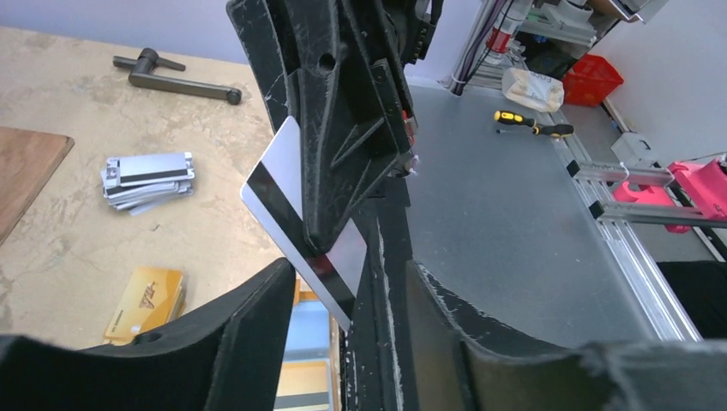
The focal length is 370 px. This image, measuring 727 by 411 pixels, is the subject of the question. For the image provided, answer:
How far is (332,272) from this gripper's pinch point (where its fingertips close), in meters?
0.015

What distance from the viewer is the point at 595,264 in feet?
2.111

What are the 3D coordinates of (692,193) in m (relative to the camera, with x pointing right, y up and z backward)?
(0.696, 0.034, -0.785)

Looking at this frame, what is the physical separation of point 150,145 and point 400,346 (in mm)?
501

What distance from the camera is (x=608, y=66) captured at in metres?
2.722

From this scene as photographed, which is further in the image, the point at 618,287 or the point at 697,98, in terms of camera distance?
the point at 697,98

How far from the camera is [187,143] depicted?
61.4 cm

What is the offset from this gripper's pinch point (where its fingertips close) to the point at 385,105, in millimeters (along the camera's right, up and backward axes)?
(16, 77, -41)

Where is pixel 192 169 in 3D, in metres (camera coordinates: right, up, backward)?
(-0.262, 0.057, -0.543)

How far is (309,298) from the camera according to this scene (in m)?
0.461

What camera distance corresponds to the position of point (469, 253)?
59.6cm

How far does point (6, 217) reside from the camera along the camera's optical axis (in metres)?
0.461

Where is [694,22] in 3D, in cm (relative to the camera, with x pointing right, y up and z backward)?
(191.8, 109.7, -215.4)

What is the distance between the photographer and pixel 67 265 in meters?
0.451

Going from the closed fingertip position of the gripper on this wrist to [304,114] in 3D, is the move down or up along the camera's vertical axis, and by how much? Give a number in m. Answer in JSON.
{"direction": "up", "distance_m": 0.064}

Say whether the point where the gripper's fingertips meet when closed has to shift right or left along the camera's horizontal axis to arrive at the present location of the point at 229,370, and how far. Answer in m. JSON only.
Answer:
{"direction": "left", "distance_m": 0.021}

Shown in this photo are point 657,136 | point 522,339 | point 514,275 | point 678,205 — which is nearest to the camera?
point 522,339

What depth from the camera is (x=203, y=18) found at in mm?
730

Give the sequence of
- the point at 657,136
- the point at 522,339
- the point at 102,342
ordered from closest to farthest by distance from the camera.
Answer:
the point at 522,339, the point at 102,342, the point at 657,136

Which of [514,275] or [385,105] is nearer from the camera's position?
[385,105]

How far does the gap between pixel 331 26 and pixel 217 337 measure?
131 mm

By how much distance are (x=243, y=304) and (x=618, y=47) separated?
340.4cm

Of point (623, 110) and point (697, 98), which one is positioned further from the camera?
point (623, 110)

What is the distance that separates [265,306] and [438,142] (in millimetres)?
693

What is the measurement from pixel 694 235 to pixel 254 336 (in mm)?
2799

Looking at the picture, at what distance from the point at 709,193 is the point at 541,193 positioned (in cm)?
37.5

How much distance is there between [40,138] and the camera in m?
0.542
